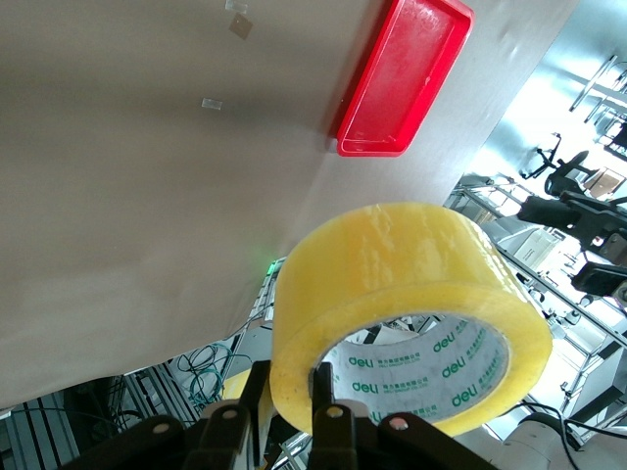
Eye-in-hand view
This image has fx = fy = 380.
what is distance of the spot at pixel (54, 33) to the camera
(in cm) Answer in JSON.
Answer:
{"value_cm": 38.8}
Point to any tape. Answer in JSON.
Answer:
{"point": [407, 313]}
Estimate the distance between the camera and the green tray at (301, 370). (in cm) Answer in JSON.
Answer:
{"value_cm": null}
